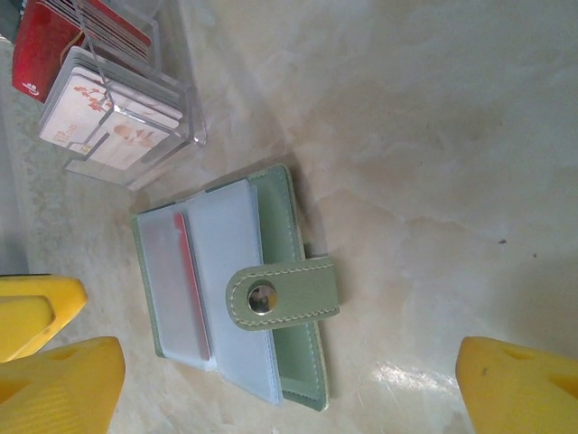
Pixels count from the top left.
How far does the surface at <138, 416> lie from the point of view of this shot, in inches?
13 inches

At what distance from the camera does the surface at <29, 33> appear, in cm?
18 centimetres

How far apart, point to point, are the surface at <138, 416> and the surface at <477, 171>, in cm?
35 centimetres

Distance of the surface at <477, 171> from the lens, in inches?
4 inches

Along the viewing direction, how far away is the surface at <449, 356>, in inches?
4 inches

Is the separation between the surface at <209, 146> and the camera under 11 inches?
yes

